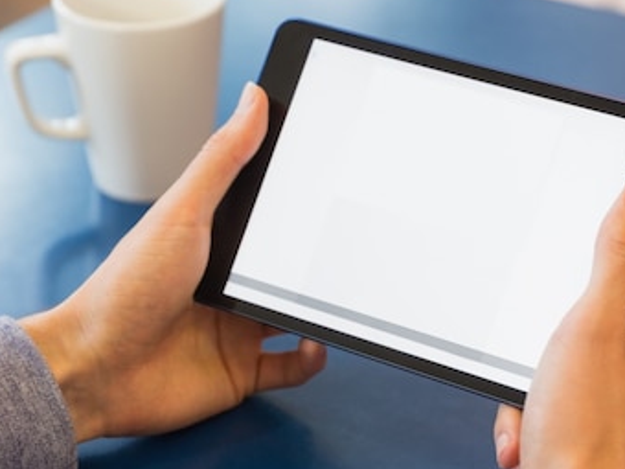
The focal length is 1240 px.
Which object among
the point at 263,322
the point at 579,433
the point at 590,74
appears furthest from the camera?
the point at 590,74

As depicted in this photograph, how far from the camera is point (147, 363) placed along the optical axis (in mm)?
754

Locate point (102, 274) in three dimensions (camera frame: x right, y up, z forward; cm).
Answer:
(-13, -2, 76)

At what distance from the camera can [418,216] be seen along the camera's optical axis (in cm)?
72

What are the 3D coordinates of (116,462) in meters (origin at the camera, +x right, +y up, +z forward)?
(-0.11, -0.13, 0.71)

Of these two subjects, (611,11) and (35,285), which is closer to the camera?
(35,285)

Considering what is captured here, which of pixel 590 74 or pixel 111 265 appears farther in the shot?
pixel 590 74

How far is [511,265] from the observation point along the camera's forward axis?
2.29 feet

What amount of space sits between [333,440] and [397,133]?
186 millimetres

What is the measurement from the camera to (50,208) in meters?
0.92

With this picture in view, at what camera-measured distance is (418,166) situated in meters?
0.73

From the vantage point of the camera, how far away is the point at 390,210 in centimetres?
73

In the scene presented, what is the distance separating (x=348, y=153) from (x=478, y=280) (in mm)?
112

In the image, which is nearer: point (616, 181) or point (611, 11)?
point (616, 181)

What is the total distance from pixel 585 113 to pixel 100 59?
0.35 meters

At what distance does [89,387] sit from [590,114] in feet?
1.08

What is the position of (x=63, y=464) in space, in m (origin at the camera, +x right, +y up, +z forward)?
(-0.13, -0.12, 0.67)

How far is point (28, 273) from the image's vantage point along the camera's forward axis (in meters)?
0.86

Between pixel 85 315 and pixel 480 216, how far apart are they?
242mm

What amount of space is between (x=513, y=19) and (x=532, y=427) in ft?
2.00

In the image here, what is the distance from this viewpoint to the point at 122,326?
744 millimetres

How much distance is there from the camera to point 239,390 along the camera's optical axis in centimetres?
76

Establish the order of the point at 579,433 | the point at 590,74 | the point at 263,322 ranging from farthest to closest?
the point at 590,74 → the point at 263,322 → the point at 579,433
